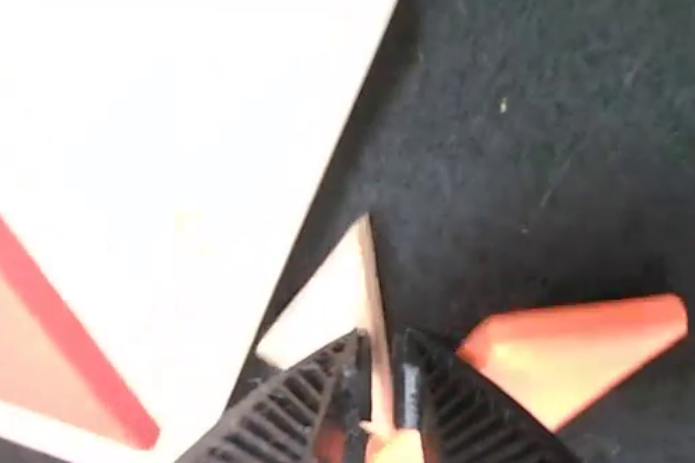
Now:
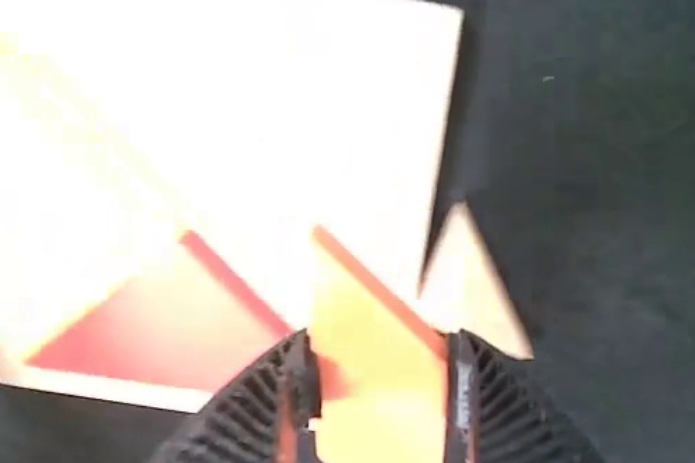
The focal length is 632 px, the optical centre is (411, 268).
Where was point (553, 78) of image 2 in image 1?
[501, 139]
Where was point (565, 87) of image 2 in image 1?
[513, 154]
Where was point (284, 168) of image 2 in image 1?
[109, 147]
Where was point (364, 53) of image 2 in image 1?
[255, 28]
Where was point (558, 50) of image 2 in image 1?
[517, 106]
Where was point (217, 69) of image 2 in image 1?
out of view
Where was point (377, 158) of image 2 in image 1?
[243, 173]
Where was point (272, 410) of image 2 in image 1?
on the gripper
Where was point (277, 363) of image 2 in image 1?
on the gripper
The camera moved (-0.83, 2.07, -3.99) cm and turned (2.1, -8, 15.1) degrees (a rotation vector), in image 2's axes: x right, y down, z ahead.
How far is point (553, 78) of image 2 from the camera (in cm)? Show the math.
Match in image 1: (501, 139)
Lens distortion: small
Without the rotation = (501, 139) rotated by (-2.1, 8, -15.1) degrees = (556, 129)
Shift in y = 129 − 78 = 51 px
Pixels from centre = 129 − 268 = -139 px
Depth = (focal length × move down − pixels from centre × move ahead) / shift = (632 × 2.07 − (-139) × (-3.99)) / 51 = (1308.24 − 554.61) / 51 = 753.63 / 51 = 14.8 cm
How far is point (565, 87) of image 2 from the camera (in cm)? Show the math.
Match in image 1: (513, 154)
Lens distortion: small
Without the rotation = (513, 154) rotated by (-2.1, 8, -15.1) degrees = (573, 140)
Shift in y = 140 − 87 = 53 px
Pixels from centre = 140 − 268 = -128 px
Depth = (focal length × move down − pixels from centre × move ahead) / shift = (632 × 2.07 − (-128) × (-3.99)) / 53 = (1308.24 − 510.72) / 53 = 797.52 / 53 = 15.0 cm
